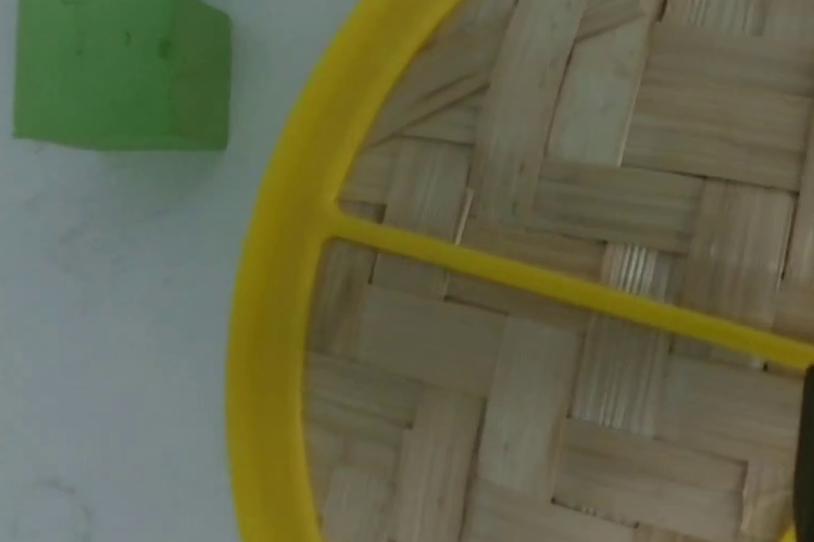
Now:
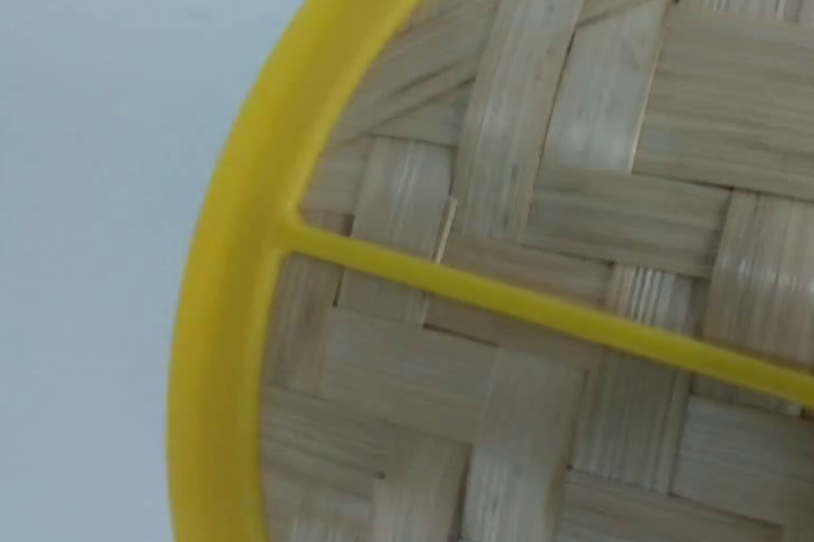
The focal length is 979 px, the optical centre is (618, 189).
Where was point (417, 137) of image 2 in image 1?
moved
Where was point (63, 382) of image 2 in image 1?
out of view
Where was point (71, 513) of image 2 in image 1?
out of view
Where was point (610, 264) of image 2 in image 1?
moved
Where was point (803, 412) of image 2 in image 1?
moved
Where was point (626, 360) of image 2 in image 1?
moved
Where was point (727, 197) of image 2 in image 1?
moved
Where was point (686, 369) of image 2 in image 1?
moved
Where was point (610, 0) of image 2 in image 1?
moved
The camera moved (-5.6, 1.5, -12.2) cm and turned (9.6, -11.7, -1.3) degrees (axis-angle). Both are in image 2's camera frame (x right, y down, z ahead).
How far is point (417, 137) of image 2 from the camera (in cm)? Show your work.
In image 1: it moved, so can't triangulate
Depth ~ 13.5 cm
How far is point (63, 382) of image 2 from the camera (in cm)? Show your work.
In image 1: out of view, so can't triangulate
Depth ~ 43.7 cm
